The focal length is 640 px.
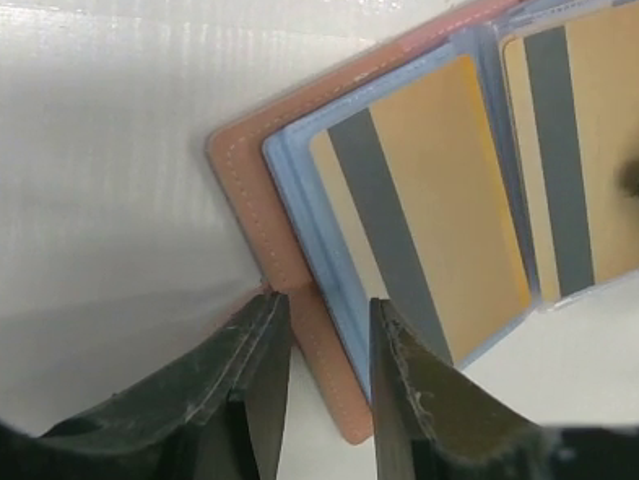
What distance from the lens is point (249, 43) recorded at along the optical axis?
0.15 metres

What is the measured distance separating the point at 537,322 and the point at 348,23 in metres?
0.13

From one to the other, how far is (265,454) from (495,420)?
53 mm

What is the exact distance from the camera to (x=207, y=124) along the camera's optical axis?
149 millimetres

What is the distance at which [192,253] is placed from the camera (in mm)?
156

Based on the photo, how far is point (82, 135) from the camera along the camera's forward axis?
0.14 meters

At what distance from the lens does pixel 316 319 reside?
0.17 meters

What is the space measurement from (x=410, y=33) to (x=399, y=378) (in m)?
0.11

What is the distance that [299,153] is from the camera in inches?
6.06

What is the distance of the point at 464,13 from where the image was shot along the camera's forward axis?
0.17 m

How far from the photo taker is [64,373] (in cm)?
14.9

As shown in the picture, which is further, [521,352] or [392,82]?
[521,352]

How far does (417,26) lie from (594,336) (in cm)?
14.2

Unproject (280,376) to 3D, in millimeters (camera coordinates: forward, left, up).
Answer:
(138, 8, -29)

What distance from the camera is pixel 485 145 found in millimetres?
177

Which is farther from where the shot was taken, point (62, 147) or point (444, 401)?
point (62, 147)

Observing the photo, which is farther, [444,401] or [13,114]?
[13,114]

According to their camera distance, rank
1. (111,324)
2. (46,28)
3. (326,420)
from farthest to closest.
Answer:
1. (326,420)
2. (111,324)
3. (46,28)

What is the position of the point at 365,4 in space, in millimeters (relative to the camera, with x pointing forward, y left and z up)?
(160, -12, 60)

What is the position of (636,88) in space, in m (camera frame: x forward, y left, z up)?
(0.188, -0.096, 0.046)

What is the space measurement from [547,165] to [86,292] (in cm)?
13.1

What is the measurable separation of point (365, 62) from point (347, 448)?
11.4 cm

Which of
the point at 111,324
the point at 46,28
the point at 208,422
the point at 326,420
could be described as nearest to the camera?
the point at 208,422
